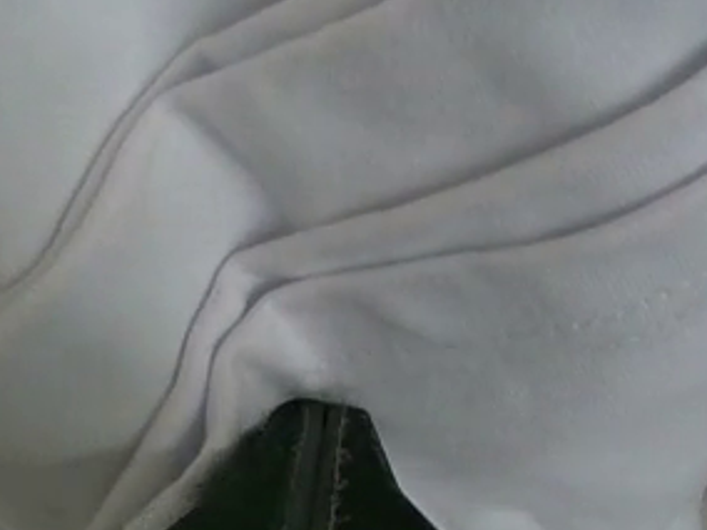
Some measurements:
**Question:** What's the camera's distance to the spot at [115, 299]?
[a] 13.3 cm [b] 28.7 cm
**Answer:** [a]

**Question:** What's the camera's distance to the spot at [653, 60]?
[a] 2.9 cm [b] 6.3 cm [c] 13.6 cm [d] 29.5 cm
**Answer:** [c]

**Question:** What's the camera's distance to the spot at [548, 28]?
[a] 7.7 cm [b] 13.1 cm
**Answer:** [b]

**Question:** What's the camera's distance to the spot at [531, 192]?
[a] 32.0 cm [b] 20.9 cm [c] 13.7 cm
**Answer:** [c]

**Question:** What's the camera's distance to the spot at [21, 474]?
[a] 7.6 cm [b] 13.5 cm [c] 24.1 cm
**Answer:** [b]

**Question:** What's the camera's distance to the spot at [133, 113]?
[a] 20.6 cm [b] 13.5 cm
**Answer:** [b]

